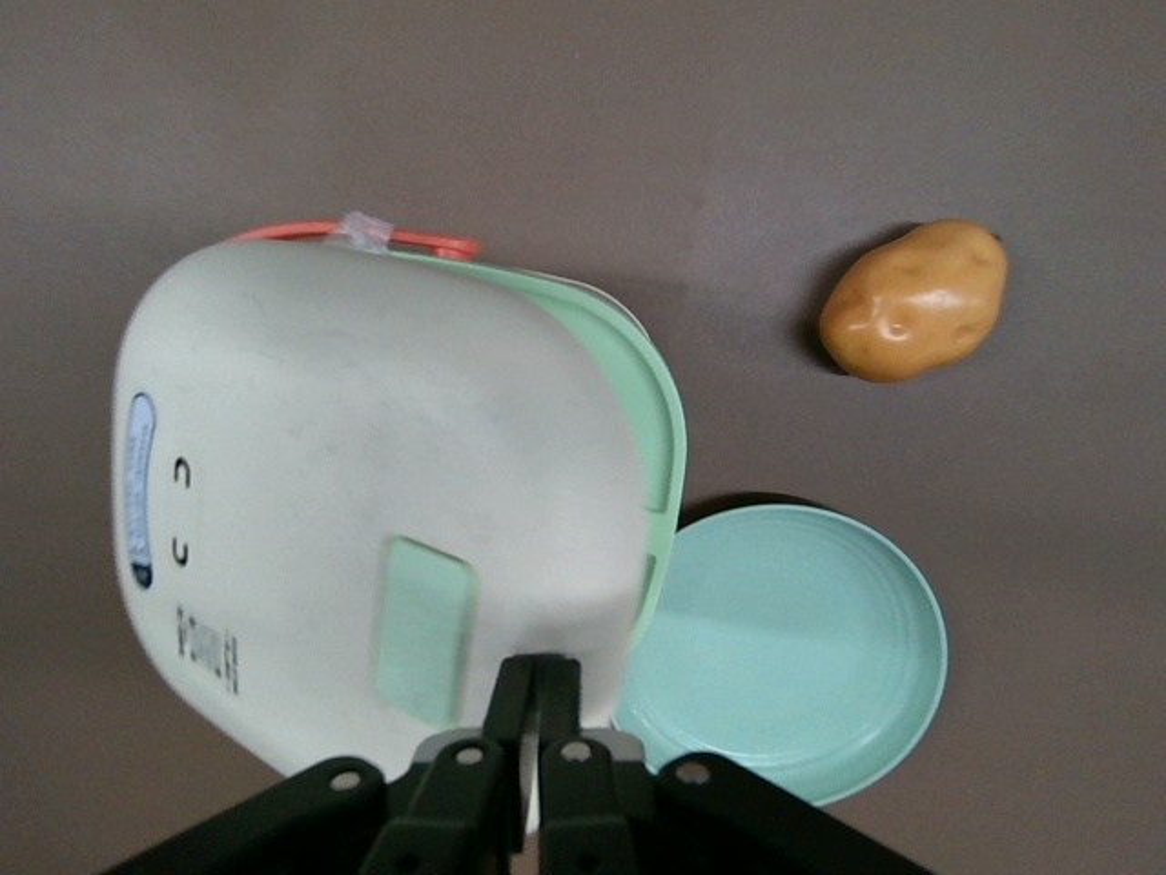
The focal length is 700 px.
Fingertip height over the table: 25.5cm
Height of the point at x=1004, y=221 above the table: 0.0cm
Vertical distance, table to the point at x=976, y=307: 5.3cm
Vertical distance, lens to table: 39.3cm
